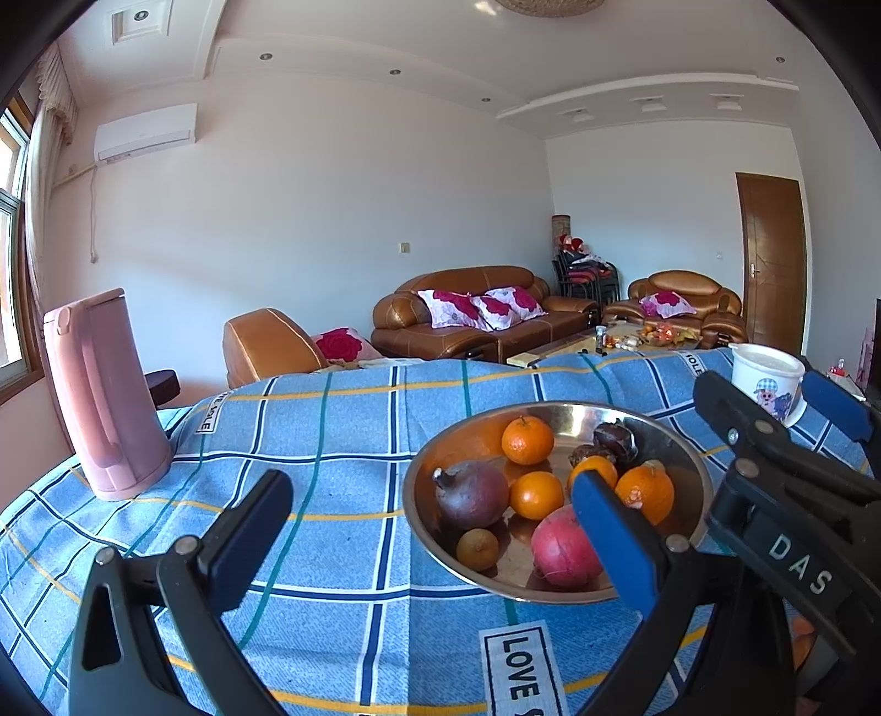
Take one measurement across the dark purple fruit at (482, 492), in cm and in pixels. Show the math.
Actual size ≈ 5.2 cm
Edge pixels: (435, 499), (509, 489)
Size in the image = √((509 - 435)² + (499 - 489)²) = 75 px
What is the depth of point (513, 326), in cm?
258.4
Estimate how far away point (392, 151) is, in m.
2.54
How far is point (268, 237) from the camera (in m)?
2.10
